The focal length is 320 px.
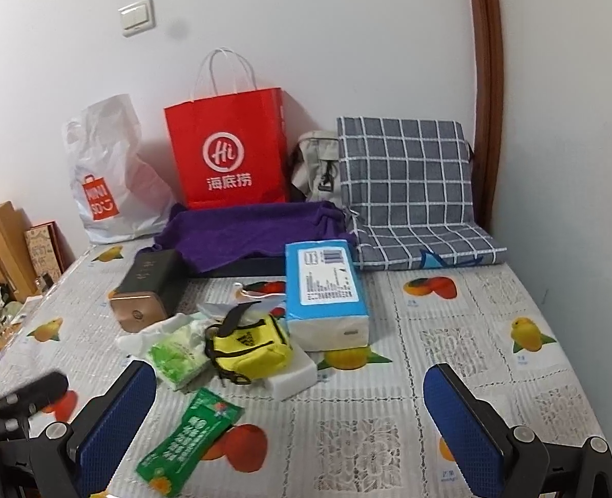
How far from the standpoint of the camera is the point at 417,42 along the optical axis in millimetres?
580

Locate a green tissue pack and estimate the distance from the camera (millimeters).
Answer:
[176, 358], 312 millimeters

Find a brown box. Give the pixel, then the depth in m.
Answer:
[148, 292], 0.373 m

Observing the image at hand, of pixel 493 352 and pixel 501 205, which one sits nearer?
pixel 493 352

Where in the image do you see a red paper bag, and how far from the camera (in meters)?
(228, 156), 0.612 meters

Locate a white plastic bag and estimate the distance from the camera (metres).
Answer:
[107, 171], 0.535 metres

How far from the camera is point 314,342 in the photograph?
0.345 metres

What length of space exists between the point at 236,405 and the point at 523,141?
0.716m

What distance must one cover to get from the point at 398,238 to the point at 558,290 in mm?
342

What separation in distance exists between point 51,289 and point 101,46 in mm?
603

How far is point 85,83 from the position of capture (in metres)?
0.594

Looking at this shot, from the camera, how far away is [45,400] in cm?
11.3

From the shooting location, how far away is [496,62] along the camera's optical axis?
1.761 ft

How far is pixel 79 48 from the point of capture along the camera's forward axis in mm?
540

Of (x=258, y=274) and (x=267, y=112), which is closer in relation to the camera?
(x=258, y=274)

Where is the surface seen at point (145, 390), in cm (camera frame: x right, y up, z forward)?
(-5.4, -4.7, 8.9)

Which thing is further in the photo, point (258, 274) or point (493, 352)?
point (258, 274)

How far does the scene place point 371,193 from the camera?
56.6 cm

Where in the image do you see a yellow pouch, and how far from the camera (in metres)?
(251, 351), 0.294 metres

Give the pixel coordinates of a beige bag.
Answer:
(317,166)

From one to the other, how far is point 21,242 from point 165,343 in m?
0.949

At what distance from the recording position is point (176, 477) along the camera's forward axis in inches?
8.39

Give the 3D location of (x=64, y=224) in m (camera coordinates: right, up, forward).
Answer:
(-0.776, 0.097, 0.804)
